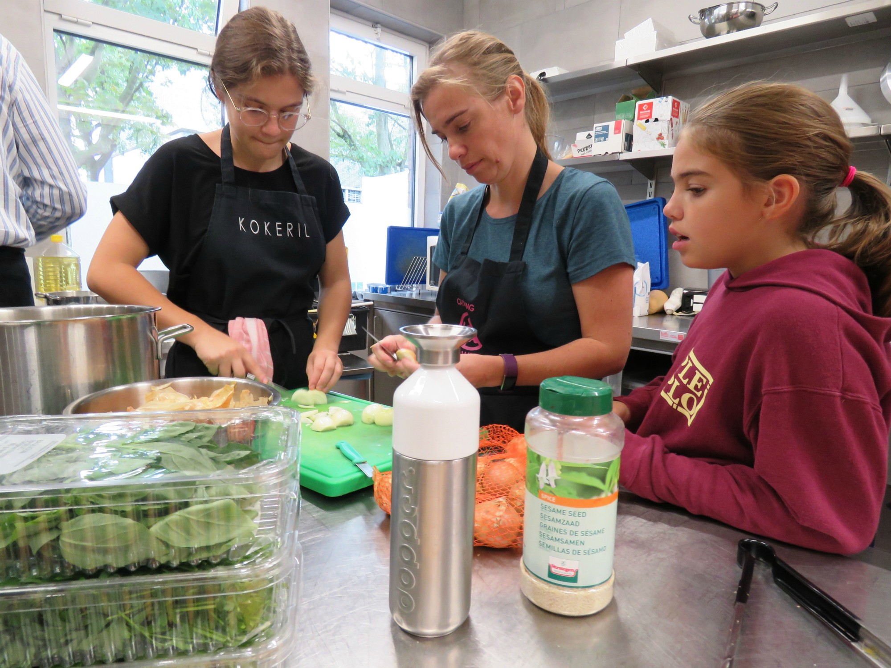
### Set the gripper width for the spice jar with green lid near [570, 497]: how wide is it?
Approximately 8.1 cm.

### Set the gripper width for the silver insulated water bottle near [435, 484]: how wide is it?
Approximately 6.6 cm.

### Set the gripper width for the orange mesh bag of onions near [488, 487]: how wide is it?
Approximately 17.7 cm.

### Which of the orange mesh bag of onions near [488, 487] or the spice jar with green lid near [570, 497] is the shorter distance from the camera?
The spice jar with green lid sits closer.

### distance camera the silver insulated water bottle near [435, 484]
About 54.7 cm from the camera.

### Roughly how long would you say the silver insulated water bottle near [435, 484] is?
Maybe 25.6 cm.

